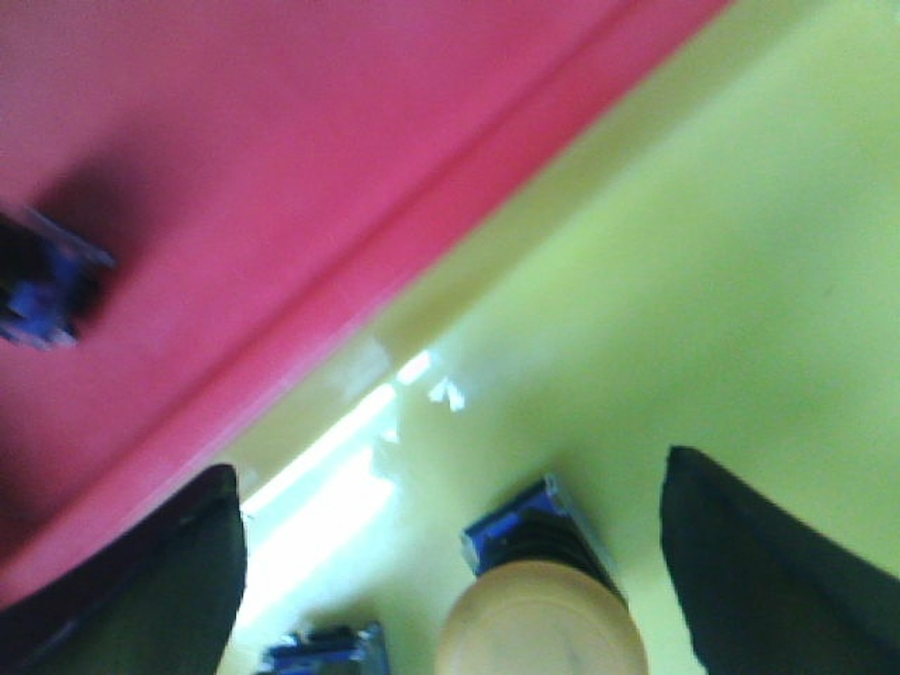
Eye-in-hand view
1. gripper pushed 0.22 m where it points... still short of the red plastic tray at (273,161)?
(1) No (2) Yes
(1)
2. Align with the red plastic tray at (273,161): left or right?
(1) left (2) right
(1)
